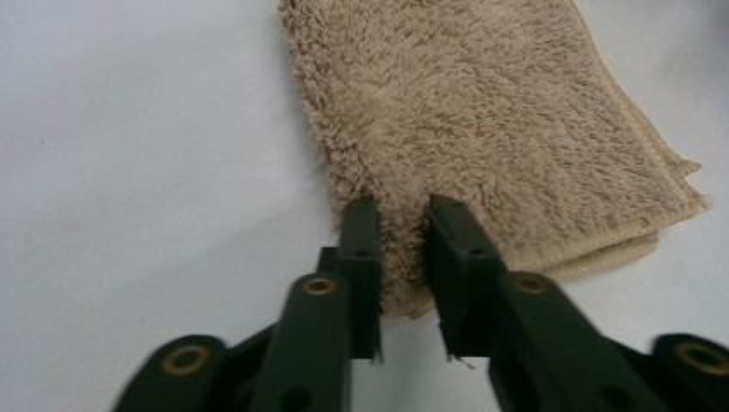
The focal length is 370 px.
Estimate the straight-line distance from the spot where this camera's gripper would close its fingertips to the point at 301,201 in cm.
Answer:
3.1

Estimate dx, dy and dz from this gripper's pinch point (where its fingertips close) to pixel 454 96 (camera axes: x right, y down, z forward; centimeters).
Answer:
(1.8, -4.1, 0.4)

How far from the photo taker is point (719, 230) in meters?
0.151

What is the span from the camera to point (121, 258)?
0.325 feet

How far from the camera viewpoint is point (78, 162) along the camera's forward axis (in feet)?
0.346

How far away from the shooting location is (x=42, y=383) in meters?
0.086

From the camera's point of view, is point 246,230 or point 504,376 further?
point 246,230

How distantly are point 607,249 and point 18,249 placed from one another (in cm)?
16.0

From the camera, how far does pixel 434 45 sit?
12.5cm

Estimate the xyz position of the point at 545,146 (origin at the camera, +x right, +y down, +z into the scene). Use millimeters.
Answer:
(56, -18, 113)

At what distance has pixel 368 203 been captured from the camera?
0.092m

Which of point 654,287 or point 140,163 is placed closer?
point 140,163

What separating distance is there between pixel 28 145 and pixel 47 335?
54 millimetres

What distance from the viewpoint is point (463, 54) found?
0.126 m

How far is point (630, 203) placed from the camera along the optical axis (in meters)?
0.106

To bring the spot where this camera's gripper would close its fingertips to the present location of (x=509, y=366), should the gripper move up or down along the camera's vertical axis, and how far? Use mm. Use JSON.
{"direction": "down", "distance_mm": 20}

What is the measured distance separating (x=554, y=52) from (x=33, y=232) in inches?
6.79

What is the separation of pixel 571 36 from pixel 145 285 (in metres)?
0.166

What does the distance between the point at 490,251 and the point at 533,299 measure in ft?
0.040

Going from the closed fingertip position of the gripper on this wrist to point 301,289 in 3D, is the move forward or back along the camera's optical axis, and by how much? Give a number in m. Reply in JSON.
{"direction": "back", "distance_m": 0.046}

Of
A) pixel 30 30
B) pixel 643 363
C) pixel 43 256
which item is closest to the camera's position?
pixel 643 363

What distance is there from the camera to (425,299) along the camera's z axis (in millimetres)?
93

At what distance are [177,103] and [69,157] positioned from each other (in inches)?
1.32

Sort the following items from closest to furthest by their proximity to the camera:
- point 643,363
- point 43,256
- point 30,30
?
point 643,363
point 43,256
point 30,30

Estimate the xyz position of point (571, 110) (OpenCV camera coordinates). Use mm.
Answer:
(69, -31, 122)

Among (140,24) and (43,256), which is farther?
(140,24)

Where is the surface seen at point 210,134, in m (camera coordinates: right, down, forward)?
(-0.048, -0.022, 0.117)
